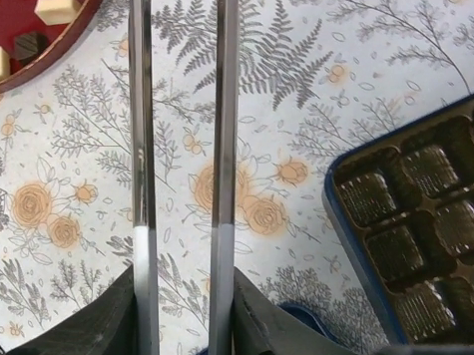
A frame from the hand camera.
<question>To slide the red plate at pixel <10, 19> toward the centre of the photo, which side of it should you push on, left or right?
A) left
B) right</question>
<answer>A</answer>
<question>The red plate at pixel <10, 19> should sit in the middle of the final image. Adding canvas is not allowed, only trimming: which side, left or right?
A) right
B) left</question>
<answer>A</answer>
